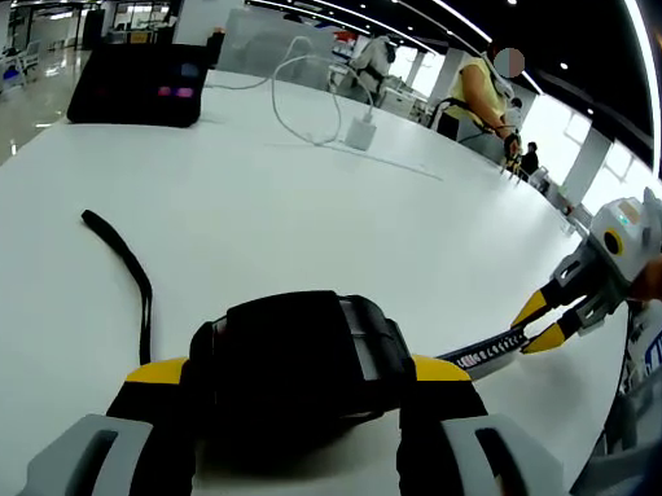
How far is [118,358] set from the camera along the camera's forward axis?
111mm

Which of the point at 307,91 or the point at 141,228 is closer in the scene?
the point at 141,228

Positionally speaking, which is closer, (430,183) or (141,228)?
(141,228)

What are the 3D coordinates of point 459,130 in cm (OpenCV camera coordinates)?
(71.0, -62.4, 127.4)

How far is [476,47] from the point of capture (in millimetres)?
4003

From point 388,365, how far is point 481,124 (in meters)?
1.588

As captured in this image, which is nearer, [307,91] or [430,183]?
[430,183]

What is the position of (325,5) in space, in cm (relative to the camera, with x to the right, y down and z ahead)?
(3.7, -552.9, 446.0)

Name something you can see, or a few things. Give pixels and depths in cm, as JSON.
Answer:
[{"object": "case", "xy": [294, 361], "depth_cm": 7.5}]

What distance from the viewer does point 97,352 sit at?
105 millimetres

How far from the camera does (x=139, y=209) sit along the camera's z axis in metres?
0.201

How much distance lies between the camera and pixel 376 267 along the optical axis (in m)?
0.257

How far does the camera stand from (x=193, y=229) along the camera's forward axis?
8.27 inches

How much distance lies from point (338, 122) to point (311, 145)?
0.762 ft

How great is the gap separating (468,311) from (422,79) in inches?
268.50

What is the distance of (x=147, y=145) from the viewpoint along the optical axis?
0.922 ft

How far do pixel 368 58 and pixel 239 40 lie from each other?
179.9cm

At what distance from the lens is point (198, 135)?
342 mm
